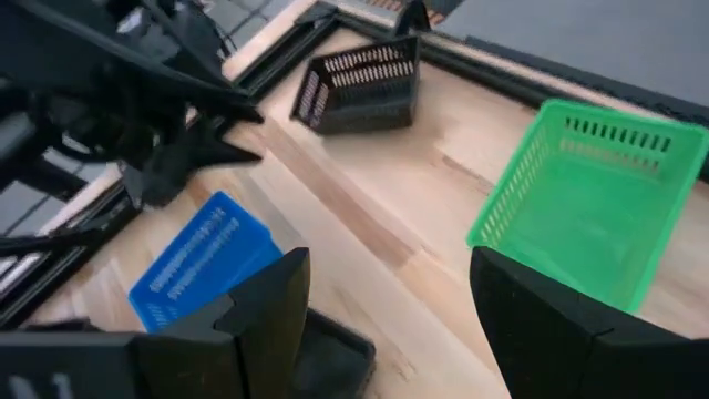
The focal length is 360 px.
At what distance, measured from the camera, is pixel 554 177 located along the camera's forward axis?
34.3 cm

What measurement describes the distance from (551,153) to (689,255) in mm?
134

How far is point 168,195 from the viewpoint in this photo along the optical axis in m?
0.286

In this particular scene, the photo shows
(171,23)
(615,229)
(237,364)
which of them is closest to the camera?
(237,364)

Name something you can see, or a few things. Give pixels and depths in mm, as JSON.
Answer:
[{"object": "blue basket", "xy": [205, 261], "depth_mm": 448}, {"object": "black basket", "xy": [360, 82], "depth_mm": 517}, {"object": "green basket", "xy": [594, 200], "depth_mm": 319}]

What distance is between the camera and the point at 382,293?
0.353 m

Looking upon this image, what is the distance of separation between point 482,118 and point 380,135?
0.408ft

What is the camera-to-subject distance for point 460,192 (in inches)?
14.82

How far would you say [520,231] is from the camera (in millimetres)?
330

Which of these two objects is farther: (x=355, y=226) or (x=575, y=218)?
(x=355, y=226)

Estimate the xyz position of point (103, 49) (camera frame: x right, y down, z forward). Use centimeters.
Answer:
(-15.2, -9.1, 21.1)

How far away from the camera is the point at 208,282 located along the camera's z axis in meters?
0.438

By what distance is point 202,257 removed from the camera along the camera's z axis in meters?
0.445

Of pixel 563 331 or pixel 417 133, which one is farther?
pixel 417 133

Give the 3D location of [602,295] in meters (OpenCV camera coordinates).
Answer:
(0.191, 0.074, 0.280)

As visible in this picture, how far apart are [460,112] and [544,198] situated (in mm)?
149

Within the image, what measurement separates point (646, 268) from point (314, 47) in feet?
1.851

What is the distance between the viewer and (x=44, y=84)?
0.207m
